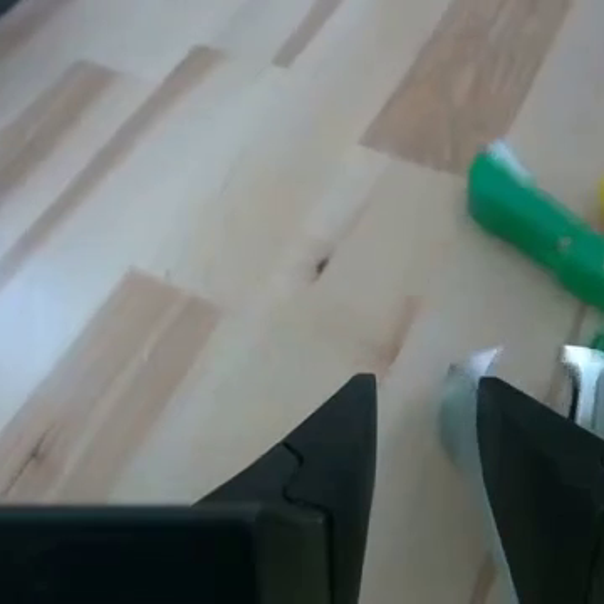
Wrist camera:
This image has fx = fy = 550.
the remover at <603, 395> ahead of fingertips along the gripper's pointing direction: 0.8 centimeters
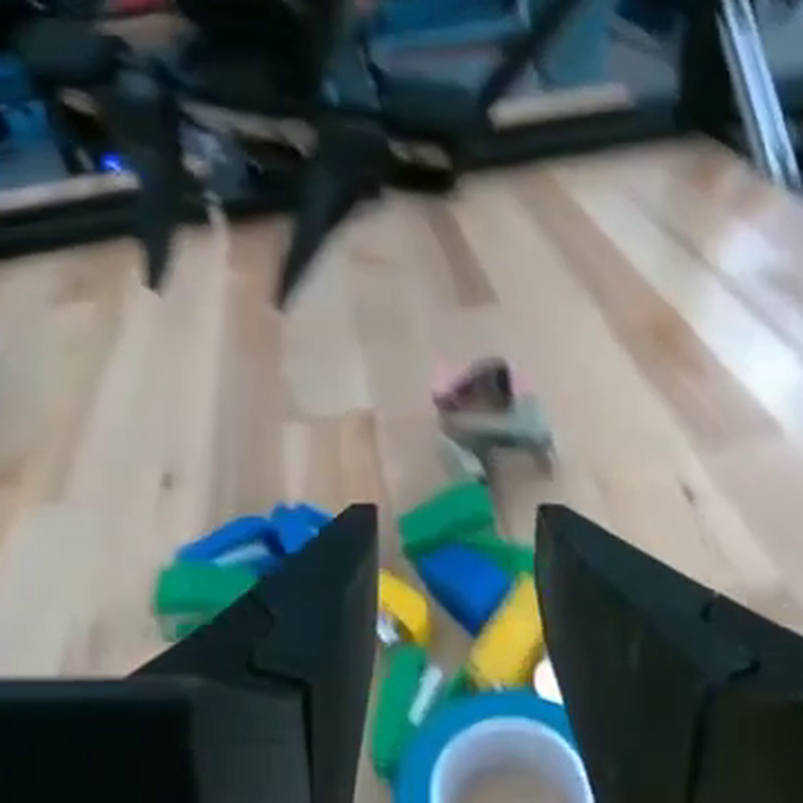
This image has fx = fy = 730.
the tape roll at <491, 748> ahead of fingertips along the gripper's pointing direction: 6.4 centimeters
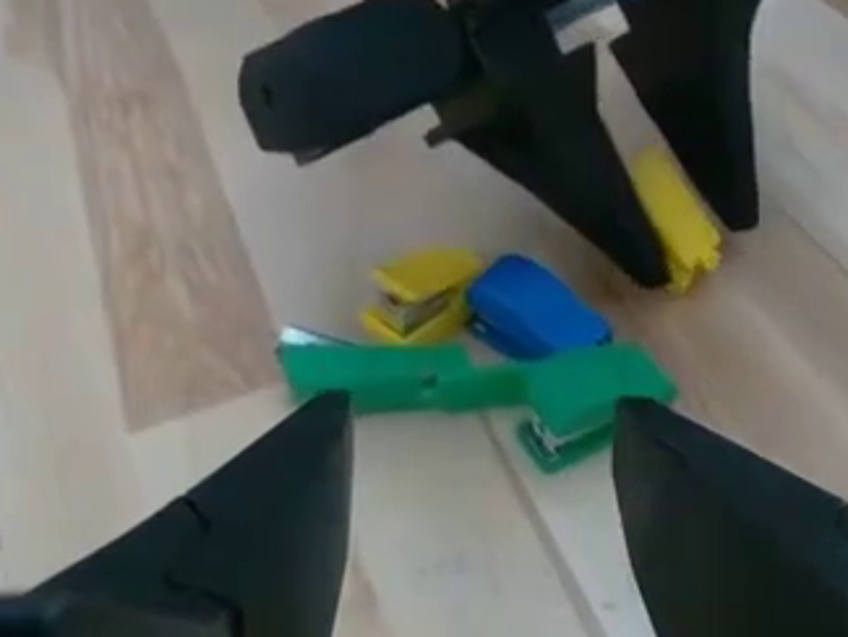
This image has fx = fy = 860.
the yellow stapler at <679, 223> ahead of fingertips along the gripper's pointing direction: 13.9 centimeters
